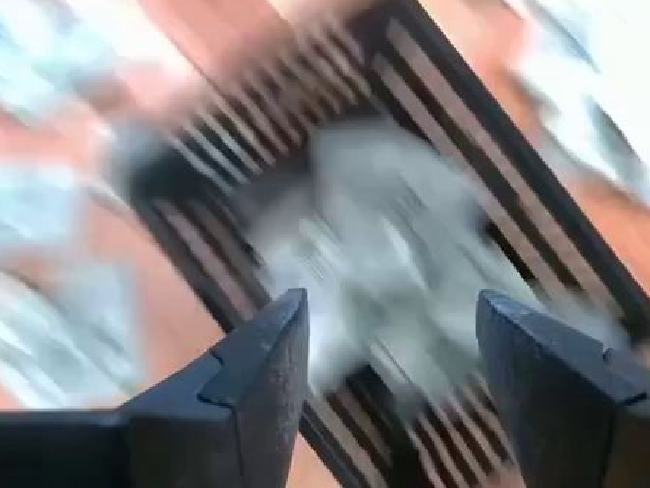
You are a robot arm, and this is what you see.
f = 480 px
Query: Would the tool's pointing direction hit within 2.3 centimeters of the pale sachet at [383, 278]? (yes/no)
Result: no
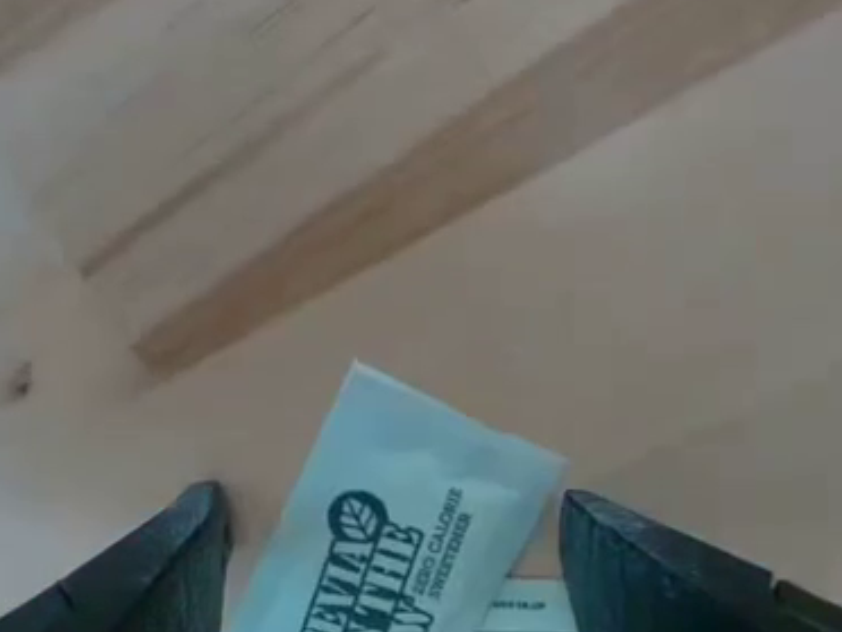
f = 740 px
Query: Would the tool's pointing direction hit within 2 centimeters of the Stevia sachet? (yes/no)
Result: yes
